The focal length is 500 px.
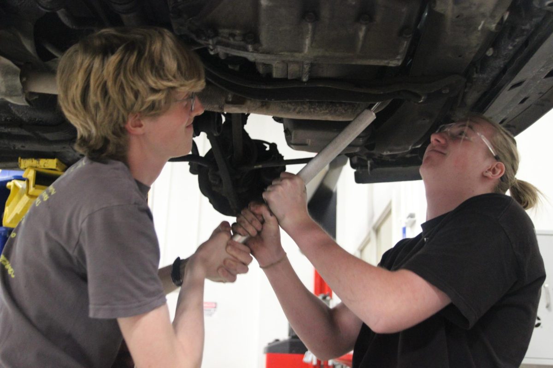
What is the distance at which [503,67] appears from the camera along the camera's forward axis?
1030 mm

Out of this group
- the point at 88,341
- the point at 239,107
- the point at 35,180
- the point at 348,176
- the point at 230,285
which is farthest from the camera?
the point at 348,176

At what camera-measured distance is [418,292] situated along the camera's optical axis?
90 centimetres

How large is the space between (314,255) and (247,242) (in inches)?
11.4

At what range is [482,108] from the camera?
1199 mm

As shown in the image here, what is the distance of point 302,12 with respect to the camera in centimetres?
85

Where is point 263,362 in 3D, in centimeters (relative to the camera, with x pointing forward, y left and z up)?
(416, 11, -150)

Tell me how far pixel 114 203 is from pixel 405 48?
587mm

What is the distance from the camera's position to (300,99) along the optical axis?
1082mm

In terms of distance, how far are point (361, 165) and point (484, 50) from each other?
2.23 feet

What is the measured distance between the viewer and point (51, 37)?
1.07 m

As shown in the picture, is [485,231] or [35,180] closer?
[485,231]

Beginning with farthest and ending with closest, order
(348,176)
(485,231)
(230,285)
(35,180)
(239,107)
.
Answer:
(348,176), (230,285), (35,180), (239,107), (485,231)

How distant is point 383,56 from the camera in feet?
3.07

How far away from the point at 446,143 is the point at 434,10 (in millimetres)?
463

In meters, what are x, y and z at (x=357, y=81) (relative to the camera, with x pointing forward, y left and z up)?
(1.06, -0.17, 0.22)

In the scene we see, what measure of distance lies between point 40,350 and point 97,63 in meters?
0.48

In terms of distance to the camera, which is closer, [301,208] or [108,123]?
[108,123]

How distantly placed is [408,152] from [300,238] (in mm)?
593

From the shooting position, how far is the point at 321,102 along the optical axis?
115 centimetres

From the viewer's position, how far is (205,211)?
4848 millimetres

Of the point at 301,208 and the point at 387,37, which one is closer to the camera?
the point at 387,37

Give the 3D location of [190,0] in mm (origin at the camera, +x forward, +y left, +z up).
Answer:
(867, 151, 321)
